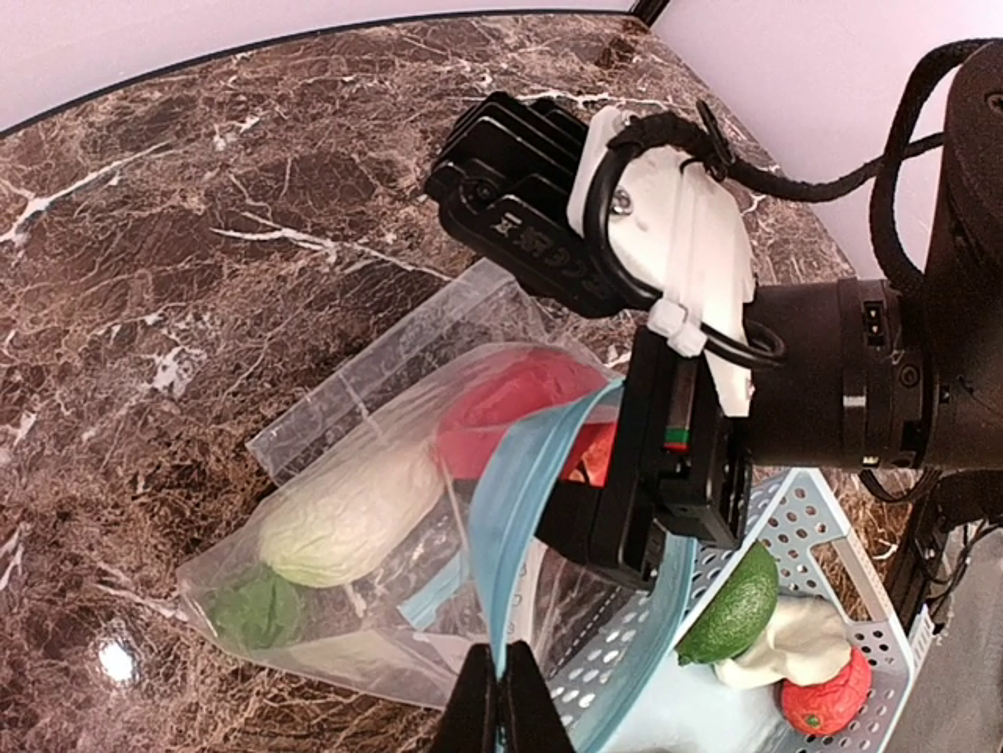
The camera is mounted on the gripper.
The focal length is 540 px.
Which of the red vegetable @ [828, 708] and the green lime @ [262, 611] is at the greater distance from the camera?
red vegetable
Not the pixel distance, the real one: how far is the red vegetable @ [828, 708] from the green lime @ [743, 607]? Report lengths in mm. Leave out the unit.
116
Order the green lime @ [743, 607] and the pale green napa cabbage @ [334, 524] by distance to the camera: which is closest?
pale green napa cabbage
